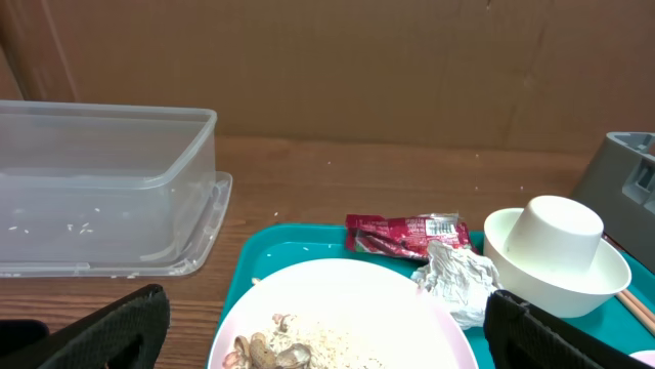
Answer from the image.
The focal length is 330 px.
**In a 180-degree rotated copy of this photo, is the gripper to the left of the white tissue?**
No

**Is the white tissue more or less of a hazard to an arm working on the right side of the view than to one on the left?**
More

